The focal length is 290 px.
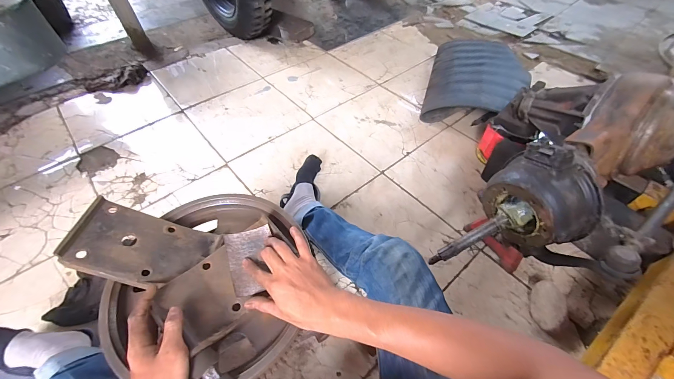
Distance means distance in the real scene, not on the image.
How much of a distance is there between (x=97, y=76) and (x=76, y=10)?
3.046ft

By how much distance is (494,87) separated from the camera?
1.12 m

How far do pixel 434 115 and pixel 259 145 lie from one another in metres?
0.73

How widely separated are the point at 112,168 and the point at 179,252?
84.6 cm

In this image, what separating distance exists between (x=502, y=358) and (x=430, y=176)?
2.647 ft

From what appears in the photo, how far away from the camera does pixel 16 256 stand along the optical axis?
2.823 feet

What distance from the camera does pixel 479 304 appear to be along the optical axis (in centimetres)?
77.3

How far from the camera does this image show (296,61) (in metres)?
1.53

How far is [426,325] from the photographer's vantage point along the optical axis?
0.33 metres

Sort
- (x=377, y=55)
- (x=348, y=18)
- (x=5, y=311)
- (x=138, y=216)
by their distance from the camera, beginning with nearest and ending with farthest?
(x=138, y=216), (x=5, y=311), (x=377, y=55), (x=348, y=18)

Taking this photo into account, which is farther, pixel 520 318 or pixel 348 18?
pixel 348 18

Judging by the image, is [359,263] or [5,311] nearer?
[359,263]

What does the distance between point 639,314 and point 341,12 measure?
2.01 meters

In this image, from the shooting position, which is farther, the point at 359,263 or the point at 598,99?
the point at 598,99

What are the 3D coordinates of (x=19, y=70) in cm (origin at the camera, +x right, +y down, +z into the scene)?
(-56.2, -21.1, 51.6)

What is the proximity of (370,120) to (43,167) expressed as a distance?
49.16 inches

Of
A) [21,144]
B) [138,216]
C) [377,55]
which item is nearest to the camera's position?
[138,216]

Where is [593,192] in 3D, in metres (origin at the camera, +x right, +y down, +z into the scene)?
(0.457, 0.006, 0.519)

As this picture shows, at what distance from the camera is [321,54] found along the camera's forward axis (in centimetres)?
156.5

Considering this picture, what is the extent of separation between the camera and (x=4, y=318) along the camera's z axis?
75.0 cm

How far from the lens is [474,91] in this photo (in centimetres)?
112.3

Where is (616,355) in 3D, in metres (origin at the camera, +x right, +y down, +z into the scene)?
(0.527, 0.313, 0.550)

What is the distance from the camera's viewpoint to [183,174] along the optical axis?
105.7 cm
